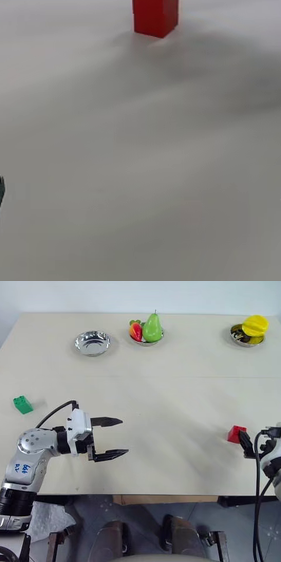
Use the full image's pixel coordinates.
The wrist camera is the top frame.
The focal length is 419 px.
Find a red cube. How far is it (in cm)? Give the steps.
Location: (156, 10)
Edges: (132, 7), (177, 7)
Size in pixels = 177 − 132 = 45 px
Physical size ≈ 4.4 cm
Distance = focal length × physical size ÷ size in pixels = 419 × 4.4 ÷ 45 = 41.0 cm
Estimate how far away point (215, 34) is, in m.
0.392
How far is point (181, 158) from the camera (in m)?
0.256
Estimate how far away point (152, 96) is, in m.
0.314
